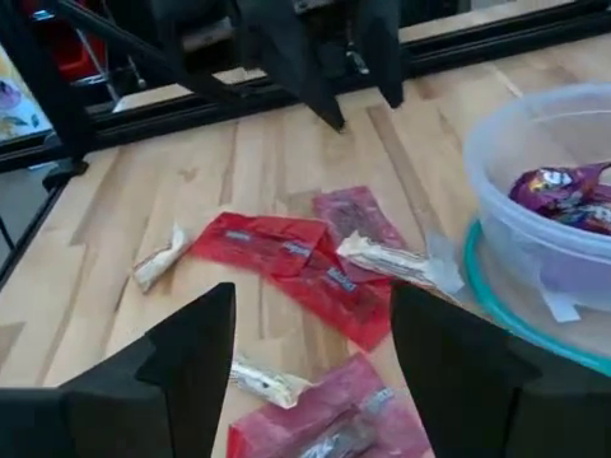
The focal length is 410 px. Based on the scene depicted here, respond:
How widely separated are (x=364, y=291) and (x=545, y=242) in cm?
11.4

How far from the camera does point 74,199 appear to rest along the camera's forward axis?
476mm

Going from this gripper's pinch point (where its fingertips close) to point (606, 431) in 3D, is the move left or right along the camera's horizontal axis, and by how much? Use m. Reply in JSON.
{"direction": "right", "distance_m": 0.031}

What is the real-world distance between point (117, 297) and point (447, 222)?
277mm

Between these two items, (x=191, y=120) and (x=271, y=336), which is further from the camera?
(x=191, y=120)

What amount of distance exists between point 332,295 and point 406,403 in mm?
85

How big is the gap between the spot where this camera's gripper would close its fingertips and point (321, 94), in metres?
0.152

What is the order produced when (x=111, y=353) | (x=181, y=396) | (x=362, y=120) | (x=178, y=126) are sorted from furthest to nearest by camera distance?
(x=178, y=126) → (x=362, y=120) → (x=111, y=353) → (x=181, y=396)

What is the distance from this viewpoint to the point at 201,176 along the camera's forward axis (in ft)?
1.496

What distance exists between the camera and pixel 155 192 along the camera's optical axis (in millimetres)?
450

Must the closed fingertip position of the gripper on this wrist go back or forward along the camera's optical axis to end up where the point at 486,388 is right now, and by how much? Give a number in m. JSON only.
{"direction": "back", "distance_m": 0.042}

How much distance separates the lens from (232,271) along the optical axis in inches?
13.12

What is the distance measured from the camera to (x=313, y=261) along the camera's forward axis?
312 mm

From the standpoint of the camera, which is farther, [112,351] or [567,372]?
[112,351]

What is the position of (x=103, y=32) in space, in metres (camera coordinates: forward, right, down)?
(0.475, -0.242, -0.236)

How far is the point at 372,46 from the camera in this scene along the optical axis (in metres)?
0.240

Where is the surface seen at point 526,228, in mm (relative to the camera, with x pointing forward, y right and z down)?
(213, 110, 0)

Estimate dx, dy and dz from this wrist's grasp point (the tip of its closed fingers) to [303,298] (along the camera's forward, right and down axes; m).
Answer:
(0.186, -0.005, 0.031)

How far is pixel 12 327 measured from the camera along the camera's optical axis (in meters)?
0.333

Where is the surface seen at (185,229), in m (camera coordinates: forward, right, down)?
(0.390, -0.116, 0.001)

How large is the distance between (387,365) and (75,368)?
0.222m

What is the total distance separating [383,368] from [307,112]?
0.354m

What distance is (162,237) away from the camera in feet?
1.270

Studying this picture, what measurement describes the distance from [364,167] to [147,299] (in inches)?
9.24

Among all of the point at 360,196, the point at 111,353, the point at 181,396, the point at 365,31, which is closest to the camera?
the point at 181,396

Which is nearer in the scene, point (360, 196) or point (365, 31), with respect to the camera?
point (365, 31)

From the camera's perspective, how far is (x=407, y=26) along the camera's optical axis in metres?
0.663
